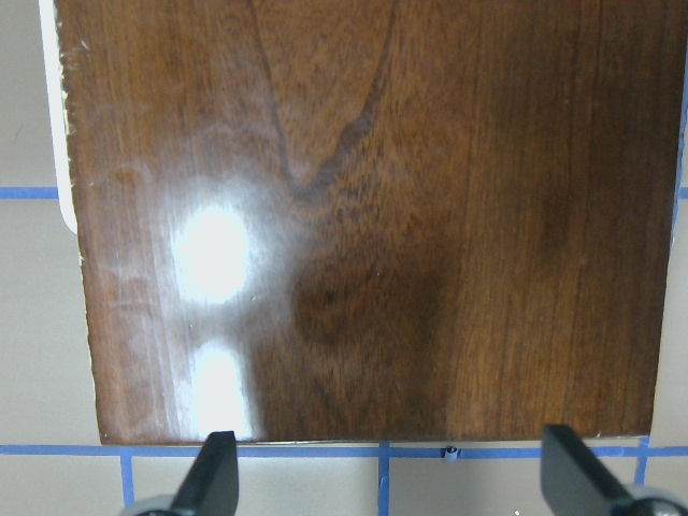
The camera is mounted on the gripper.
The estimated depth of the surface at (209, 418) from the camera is 9.2 inches.
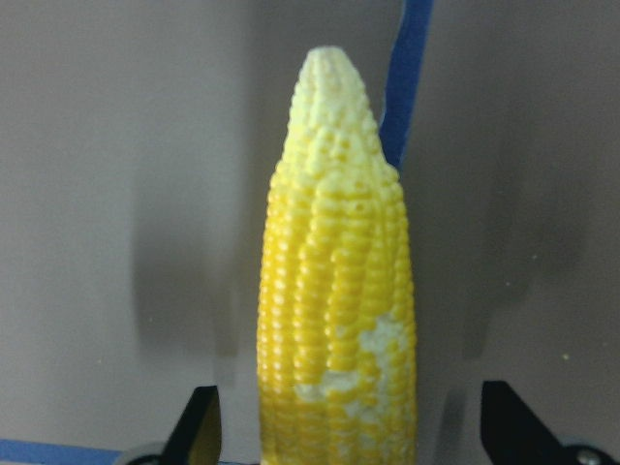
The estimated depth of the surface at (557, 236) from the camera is 6.2 inches.
